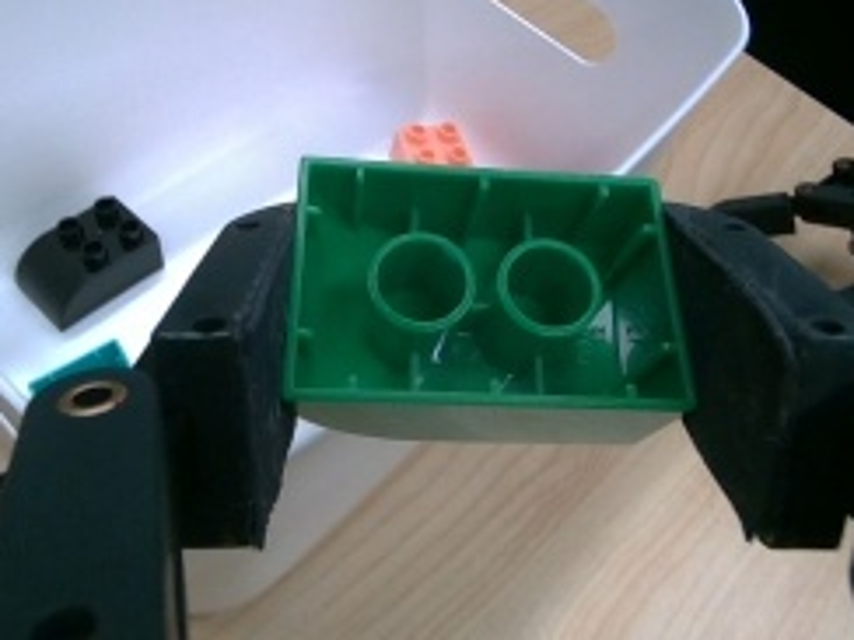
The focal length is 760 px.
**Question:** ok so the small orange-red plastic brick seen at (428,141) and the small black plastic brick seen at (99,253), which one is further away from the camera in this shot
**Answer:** The small orange-red plastic brick.

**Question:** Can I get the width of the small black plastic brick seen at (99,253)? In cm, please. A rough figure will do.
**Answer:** 3 centimetres.

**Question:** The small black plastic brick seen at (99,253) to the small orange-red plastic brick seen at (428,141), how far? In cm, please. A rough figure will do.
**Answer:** 16 centimetres.

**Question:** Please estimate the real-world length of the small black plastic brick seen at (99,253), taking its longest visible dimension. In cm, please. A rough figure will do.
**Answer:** 5 centimetres.

